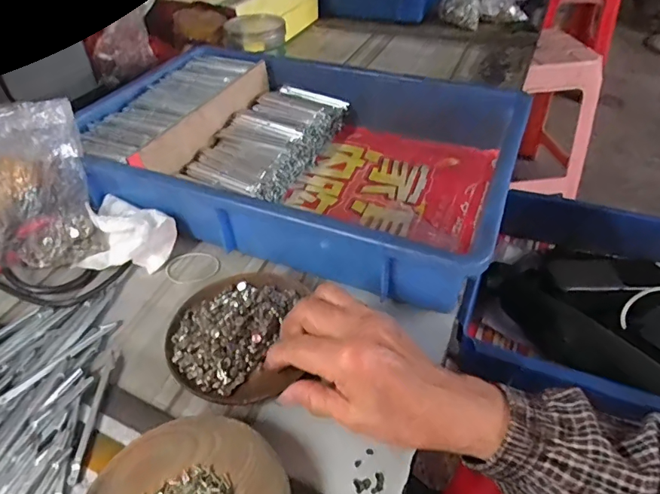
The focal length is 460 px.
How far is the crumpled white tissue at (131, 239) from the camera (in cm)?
41.4
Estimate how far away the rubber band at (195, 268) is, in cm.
42.1
